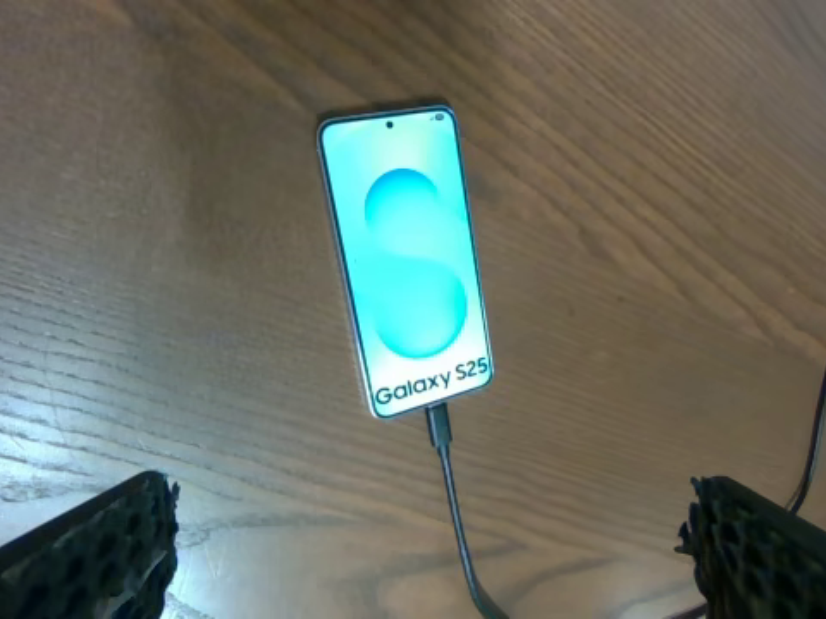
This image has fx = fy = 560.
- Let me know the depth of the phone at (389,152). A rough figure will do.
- Estimated at 26cm.
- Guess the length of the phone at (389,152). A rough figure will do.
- Somewhere around 14cm.
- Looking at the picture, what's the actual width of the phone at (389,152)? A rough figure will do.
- The phone at (389,152): about 7cm.
